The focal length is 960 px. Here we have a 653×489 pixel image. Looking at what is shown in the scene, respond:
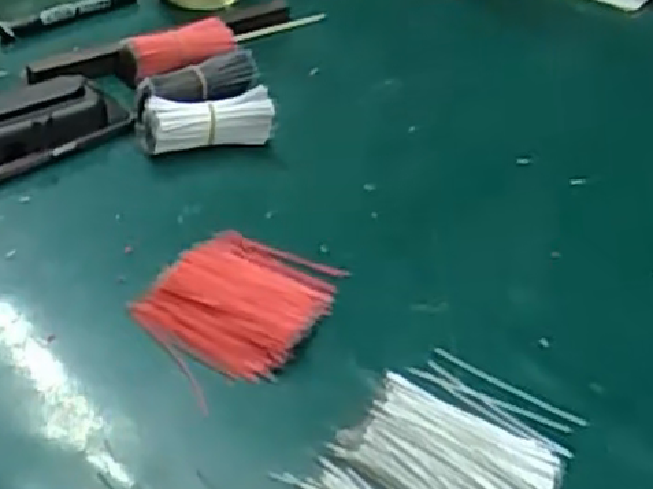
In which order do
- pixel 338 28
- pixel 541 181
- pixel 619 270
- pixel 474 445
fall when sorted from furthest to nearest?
pixel 338 28
pixel 541 181
pixel 619 270
pixel 474 445

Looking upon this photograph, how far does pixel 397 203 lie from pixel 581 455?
0.214m

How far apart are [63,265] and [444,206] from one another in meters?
0.253

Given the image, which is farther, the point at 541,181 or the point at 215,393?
the point at 541,181

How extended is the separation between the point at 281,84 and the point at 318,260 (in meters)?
0.187

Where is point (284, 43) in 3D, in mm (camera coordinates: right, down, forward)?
(-35, -168, 787)

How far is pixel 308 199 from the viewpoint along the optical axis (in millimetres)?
635

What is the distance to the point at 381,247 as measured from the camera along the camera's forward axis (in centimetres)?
60.8

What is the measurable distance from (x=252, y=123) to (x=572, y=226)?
221mm

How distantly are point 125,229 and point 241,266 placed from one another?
88 mm

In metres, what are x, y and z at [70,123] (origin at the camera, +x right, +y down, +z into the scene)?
(-0.178, -0.083, 0.647)

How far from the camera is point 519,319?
0.570 metres

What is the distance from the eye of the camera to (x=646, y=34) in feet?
2.652

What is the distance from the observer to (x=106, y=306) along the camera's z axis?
550 mm

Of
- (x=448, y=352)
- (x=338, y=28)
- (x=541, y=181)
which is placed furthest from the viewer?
(x=338, y=28)

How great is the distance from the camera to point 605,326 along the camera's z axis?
56.8 cm

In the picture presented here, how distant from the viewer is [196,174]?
25.91 inches

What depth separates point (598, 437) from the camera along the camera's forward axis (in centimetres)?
50.9

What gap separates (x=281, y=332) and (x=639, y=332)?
20.0 cm

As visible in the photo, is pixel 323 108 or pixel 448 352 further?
pixel 323 108

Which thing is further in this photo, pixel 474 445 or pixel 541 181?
pixel 541 181

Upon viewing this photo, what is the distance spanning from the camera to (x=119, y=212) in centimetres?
61.6

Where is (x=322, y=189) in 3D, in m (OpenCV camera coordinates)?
(-0.003, -0.037, 0.645)
